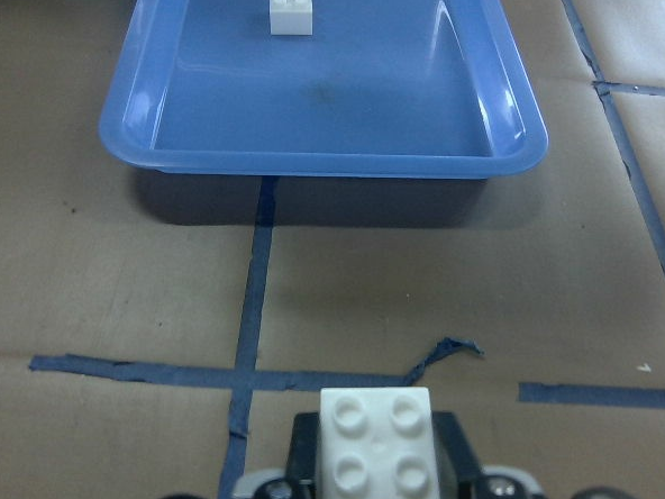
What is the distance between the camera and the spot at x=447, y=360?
About 26.3 cm from the camera.
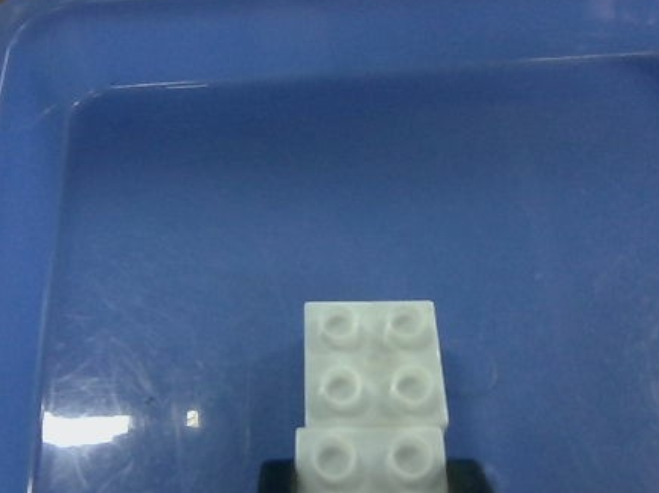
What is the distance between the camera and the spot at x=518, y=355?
About 19.0 cm from the camera.
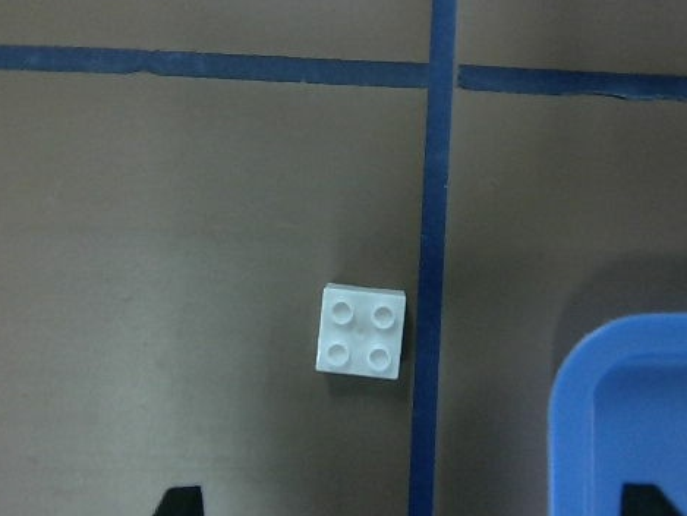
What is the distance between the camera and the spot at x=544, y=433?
About 28.1 cm from the camera.
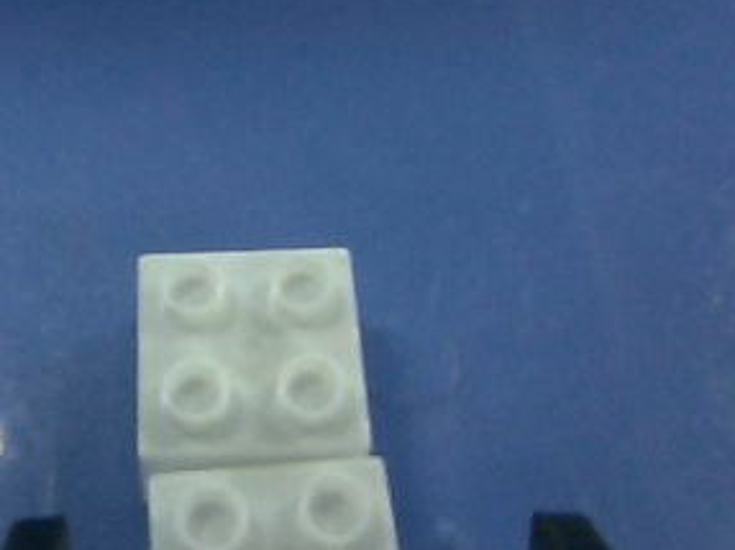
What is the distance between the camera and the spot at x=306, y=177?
About 21.3 cm from the camera.
